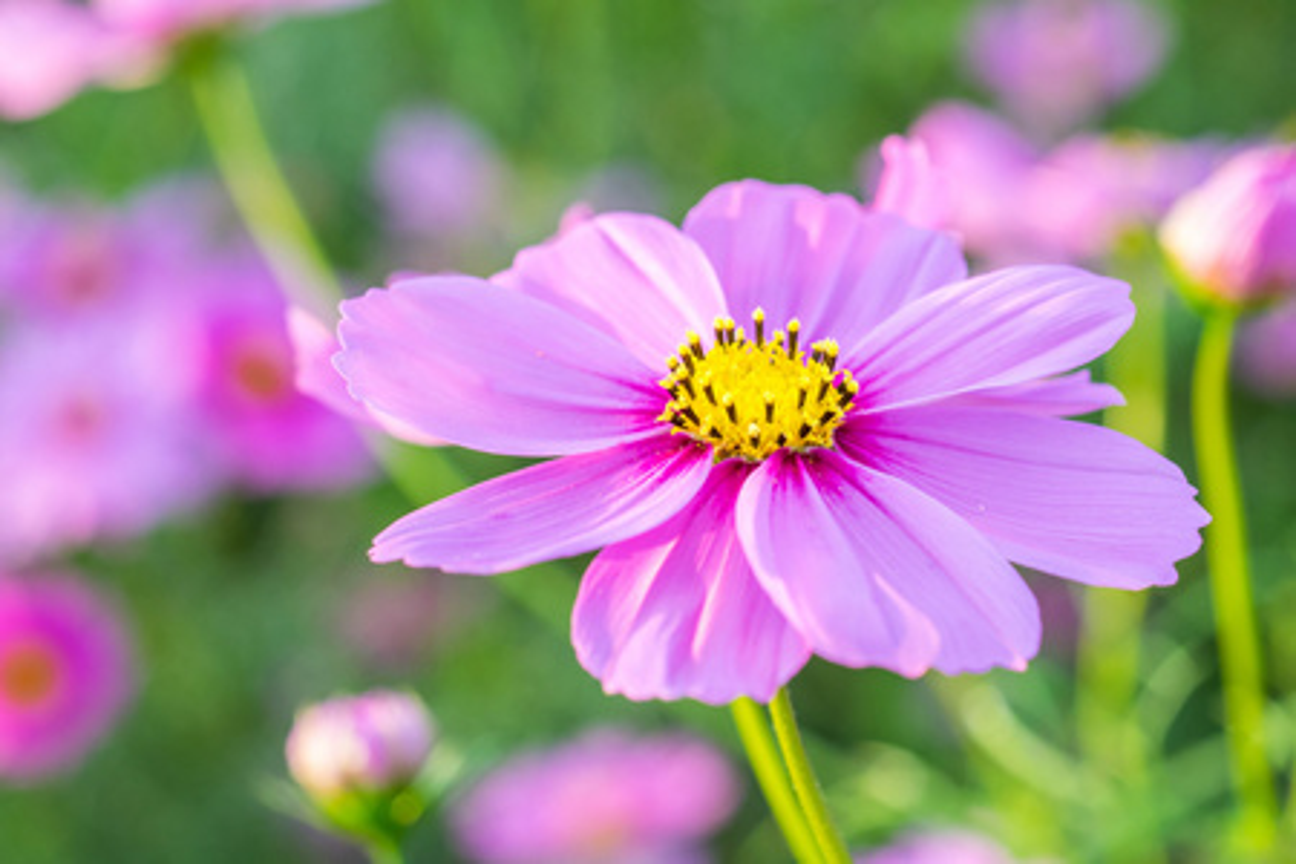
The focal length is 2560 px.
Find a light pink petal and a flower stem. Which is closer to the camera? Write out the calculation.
Light pink petal: pixel (1044, 488), depth ≈ 21.2 cm
Flower stem: pixel (1234, 580), depth ≈ 27.5 cm
Compare the depths: 21.2 < 27.5
Answer: light pink petal
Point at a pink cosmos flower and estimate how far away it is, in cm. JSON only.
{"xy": [770, 442], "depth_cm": 22.6}
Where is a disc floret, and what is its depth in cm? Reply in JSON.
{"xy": [756, 390], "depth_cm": 23.1}
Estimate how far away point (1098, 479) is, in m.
0.21
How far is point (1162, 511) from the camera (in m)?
0.21
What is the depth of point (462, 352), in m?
0.22
